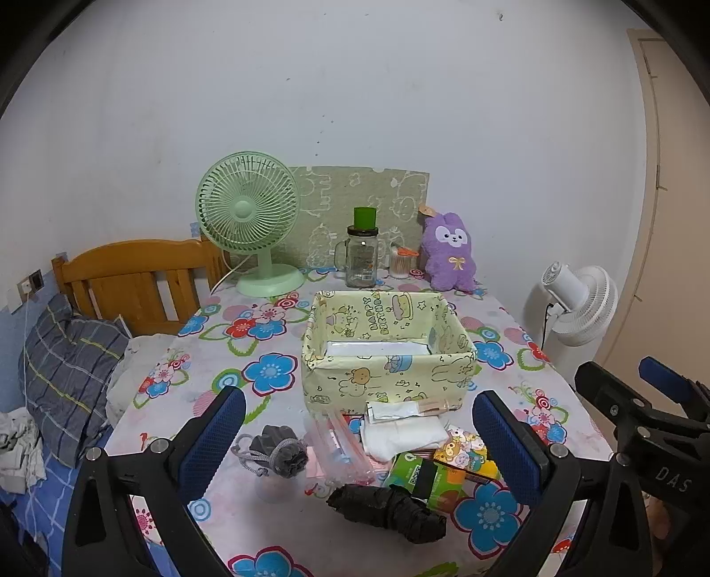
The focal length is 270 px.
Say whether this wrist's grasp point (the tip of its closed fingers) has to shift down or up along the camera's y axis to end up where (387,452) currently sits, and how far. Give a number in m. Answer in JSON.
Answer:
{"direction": "down", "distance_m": 0.108}

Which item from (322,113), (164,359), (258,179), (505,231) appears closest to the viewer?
(164,359)

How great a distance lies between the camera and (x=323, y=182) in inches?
26.07

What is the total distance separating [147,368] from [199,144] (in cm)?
60.2

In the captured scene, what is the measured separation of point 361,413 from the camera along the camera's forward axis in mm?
321

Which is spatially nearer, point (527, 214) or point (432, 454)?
point (432, 454)

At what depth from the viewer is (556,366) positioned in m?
1.080

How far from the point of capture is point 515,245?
2.523 feet

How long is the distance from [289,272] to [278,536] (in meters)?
0.589

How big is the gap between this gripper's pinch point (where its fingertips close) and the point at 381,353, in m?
0.289

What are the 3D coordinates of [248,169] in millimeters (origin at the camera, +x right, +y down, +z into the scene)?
(-204, -263, 431)

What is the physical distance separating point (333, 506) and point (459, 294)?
0.570 meters

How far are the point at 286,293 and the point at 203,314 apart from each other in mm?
200

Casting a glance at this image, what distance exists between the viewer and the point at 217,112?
0.524m

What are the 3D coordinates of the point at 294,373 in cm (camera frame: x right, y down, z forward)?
(-9.4, 9.4, 39.1)

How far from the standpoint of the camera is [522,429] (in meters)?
0.074

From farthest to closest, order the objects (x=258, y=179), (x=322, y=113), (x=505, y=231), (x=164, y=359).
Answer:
1. (x=505, y=231)
2. (x=322, y=113)
3. (x=258, y=179)
4. (x=164, y=359)

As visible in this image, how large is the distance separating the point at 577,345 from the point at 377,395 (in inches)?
29.84

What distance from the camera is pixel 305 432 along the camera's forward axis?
300 mm

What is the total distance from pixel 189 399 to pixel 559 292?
0.944 meters

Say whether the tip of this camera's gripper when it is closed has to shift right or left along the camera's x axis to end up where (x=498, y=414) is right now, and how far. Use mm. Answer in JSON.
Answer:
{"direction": "right", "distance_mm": 52}

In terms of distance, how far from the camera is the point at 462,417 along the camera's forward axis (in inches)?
12.70

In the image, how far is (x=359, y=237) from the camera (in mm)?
600

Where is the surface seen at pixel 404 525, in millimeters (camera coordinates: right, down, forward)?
(39, 176, 170)

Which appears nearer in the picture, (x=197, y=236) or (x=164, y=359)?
(x=164, y=359)

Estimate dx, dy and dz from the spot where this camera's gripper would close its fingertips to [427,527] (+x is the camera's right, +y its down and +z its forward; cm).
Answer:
(5.5, 13.7, 3.0)
